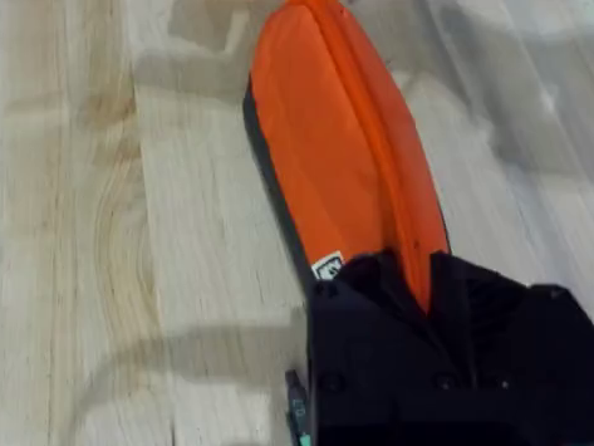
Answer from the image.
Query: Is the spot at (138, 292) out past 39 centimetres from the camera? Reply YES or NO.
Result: NO
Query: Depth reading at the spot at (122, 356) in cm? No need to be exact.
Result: The camera is 26 centimetres from the spot at (122, 356).
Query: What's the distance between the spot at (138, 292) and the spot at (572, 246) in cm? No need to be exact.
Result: About 26 centimetres, straight-line.
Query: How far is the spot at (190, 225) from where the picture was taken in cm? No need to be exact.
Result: 29 centimetres from the camera.
